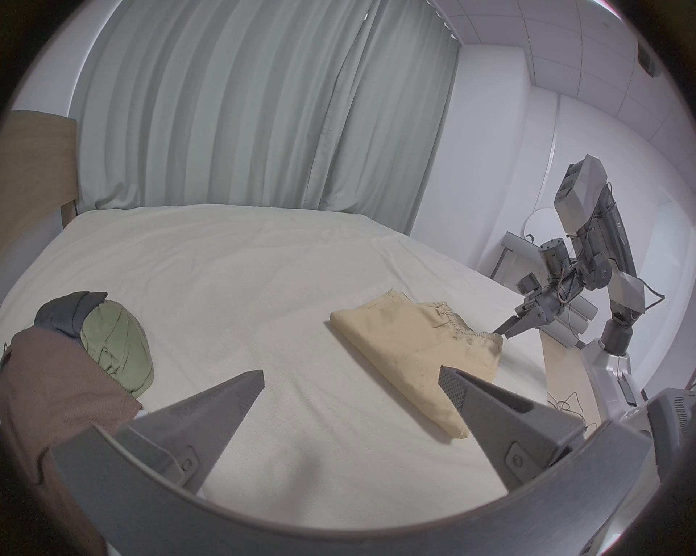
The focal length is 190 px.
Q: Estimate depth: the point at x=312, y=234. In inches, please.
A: roughly 29.3 in
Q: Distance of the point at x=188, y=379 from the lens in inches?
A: roughly 6.4 in
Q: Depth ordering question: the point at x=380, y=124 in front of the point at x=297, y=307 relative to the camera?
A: no
